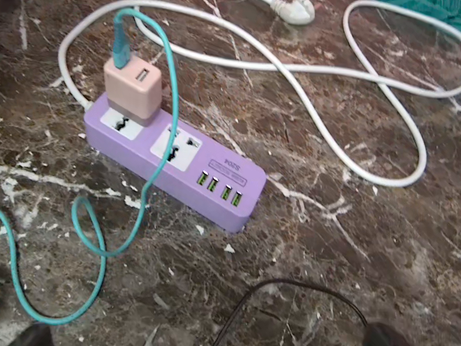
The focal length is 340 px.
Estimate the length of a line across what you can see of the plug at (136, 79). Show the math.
Real size ≈ 4.6 cm
Opposite edges: (118, 110), (146, 62)
Size in the image = √((146 − 118)² + (110 − 62)²) = 56 px
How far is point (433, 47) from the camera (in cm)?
48.9
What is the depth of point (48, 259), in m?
0.251
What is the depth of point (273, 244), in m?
0.289
